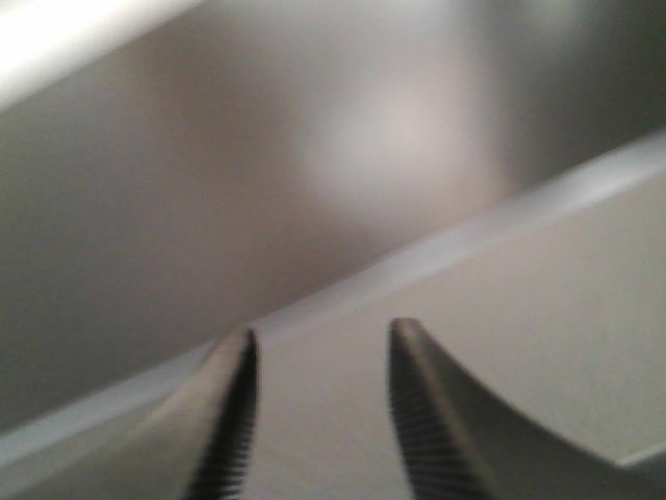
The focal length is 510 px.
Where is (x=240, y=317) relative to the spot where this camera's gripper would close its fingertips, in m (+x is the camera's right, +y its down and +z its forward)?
(-0.105, 0.085, 0.535)

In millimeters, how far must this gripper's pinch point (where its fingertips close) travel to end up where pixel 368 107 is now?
448

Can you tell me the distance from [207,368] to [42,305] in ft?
2.008

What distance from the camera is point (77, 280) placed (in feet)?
1.995

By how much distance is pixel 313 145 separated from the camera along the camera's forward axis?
1.816 feet

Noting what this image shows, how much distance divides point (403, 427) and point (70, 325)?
24.57 inches

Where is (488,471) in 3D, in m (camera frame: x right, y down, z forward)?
(0.020, 0.029, 0.062)

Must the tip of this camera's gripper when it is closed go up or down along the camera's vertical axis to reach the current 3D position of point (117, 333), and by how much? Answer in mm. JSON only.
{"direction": "down", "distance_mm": 103}

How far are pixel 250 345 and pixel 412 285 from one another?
50.8 centimetres

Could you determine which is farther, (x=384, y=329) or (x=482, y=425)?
(x=384, y=329)

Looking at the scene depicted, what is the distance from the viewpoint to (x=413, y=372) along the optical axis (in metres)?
0.097

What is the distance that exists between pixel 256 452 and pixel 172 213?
0.884 ft

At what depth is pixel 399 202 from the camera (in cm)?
60.1

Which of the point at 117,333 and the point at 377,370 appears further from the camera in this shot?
the point at 117,333

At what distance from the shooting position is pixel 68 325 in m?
0.632

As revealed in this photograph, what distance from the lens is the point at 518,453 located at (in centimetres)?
6.6

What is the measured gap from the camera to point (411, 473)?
10.5 centimetres

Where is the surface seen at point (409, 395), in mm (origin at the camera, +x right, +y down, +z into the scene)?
(17, 33, 100)

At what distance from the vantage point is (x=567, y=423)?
1.301 ft

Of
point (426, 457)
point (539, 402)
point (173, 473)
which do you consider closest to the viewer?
point (173, 473)

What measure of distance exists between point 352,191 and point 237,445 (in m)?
0.501

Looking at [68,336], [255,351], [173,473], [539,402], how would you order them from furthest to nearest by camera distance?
[68,336], [539,402], [255,351], [173,473]

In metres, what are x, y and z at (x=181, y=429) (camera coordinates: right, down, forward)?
(-0.020, 0.029, 0.073)

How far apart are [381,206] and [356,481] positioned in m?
0.295

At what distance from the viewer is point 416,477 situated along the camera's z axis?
0.313ft

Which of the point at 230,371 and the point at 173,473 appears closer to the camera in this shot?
the point at 173,473

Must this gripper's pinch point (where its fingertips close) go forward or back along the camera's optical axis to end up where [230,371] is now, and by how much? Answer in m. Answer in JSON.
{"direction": "back", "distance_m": 0.027}
